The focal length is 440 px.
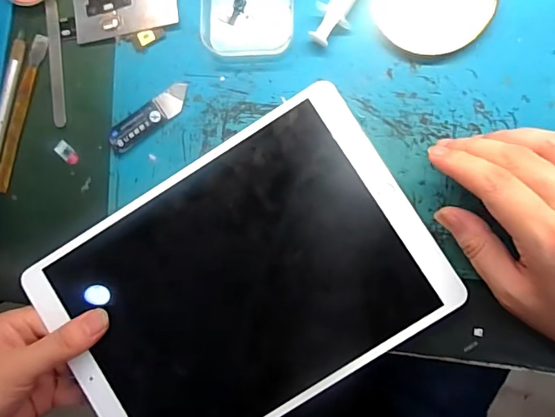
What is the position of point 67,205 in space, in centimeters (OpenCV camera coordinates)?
(-15.9, -0.2, 33.1)

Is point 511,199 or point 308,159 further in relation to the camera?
point 308,159

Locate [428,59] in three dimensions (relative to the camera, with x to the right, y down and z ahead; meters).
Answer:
(0.099, -0.097, 0.292)

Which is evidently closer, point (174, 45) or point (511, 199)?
point (511, 199)

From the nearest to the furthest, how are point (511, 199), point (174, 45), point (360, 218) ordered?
point (511, 199) < point (360, 218) < point (174, 45)

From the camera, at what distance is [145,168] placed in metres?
0.320

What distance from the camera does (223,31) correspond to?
0.312m

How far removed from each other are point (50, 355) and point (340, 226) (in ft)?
0.663

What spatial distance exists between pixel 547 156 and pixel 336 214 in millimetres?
123

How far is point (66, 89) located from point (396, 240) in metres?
0.266

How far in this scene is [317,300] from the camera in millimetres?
289

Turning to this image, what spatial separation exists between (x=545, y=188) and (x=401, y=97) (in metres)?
0.110

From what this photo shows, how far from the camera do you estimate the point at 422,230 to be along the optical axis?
0.286 meters

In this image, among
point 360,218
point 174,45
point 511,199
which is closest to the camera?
point 511,199

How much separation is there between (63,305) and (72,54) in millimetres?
186

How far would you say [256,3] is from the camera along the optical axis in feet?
1.012

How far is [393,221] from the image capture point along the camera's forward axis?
287mm

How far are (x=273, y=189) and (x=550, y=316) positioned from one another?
17.4 cm

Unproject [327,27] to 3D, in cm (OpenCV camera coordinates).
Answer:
(3.3, -11.9, 29.3)

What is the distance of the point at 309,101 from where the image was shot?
0.297 m

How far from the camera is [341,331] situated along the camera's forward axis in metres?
0.285

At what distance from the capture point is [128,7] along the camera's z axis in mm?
322

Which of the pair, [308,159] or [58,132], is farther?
[58,132]
